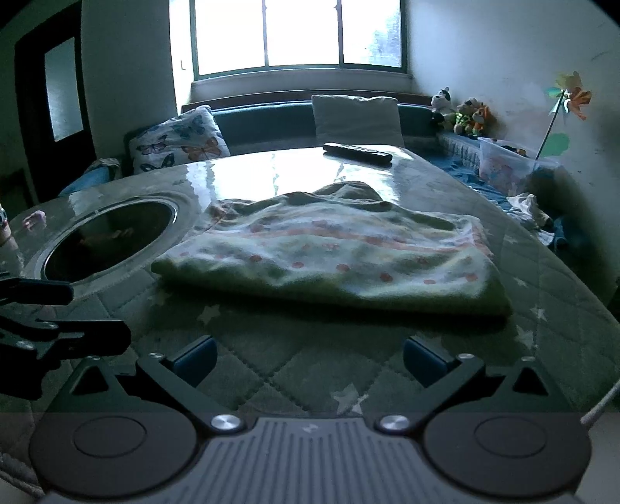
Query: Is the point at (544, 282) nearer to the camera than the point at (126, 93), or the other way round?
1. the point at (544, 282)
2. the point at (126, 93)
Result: 1
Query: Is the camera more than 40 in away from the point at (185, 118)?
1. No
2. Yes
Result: 2
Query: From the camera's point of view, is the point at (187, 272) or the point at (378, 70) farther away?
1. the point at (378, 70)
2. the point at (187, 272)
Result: 1
